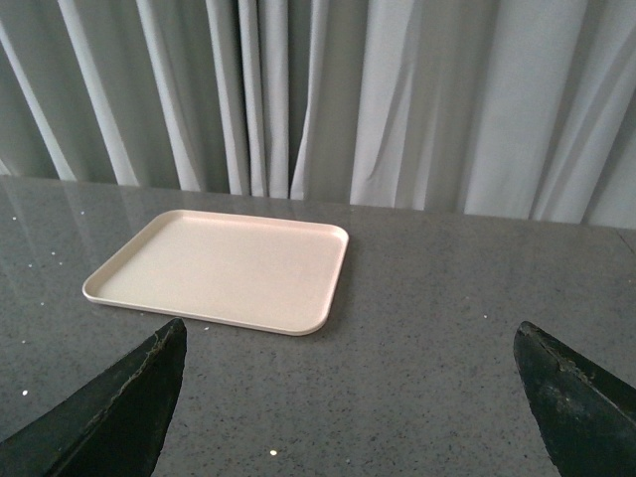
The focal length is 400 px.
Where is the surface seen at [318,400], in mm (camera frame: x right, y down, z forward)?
(0, 143, 359)

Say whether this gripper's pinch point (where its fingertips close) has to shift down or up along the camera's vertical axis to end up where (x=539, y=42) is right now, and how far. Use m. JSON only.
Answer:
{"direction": "up", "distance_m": 0.273}

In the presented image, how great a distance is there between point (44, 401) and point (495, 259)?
0.55 meters

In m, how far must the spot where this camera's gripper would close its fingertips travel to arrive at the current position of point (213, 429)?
0.29

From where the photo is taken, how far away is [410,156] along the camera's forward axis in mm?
615

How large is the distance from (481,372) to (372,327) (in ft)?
0.39

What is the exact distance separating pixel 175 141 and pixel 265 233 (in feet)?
0.81

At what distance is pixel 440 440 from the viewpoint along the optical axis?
32.6cm

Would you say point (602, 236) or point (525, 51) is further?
point (602, 236)

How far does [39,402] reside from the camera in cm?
35.7

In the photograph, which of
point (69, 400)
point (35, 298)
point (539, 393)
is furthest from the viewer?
point (35, 298)

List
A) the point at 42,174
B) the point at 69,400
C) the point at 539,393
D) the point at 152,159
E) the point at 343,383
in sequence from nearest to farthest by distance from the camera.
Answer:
the point at 69,400
the point at 539,393
the point at 343,383
the point at 152,159
the point at 42,174

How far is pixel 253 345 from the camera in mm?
414

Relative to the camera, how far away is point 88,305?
46.8cm

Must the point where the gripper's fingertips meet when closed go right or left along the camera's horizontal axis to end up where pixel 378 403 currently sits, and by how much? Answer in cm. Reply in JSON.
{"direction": "right", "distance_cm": 4.6}

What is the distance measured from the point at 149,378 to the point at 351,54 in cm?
58.7

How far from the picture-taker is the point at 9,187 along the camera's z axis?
754mm

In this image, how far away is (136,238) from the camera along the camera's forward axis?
22.43 inches

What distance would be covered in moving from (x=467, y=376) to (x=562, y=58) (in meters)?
0.41

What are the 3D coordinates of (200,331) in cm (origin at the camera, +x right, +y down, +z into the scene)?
(-12.9, 9.6, 43.1)

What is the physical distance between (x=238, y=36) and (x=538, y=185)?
0.50m

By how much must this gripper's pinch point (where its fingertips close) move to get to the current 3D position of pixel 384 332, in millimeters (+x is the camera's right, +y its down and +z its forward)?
(64, 75, 330)

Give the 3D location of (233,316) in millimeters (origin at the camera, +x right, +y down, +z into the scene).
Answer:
(-97, 83, 449)

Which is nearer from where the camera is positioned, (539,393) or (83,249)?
(539,393)

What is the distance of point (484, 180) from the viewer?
2.024 ft

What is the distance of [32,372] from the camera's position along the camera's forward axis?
386 millimetres

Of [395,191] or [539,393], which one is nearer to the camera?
[539,393]
